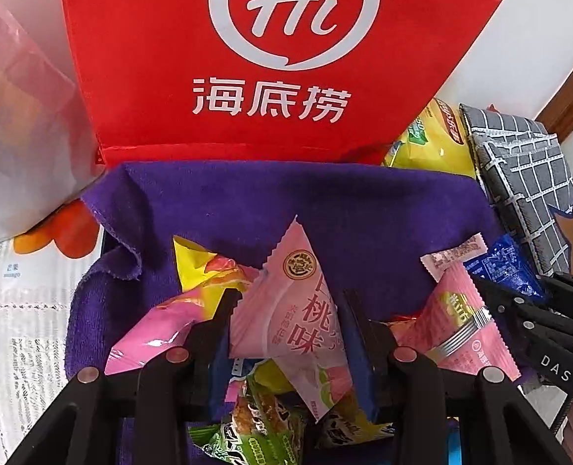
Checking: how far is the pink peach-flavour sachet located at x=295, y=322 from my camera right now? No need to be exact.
9 centimeters

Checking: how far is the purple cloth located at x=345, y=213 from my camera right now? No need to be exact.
24 centimeters

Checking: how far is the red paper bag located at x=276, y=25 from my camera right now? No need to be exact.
12 centimeters

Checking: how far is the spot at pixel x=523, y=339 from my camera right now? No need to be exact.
12 centimeters

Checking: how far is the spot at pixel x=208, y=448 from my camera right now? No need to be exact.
13 centimeters

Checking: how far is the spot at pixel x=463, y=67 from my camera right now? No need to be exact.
30 centimeters

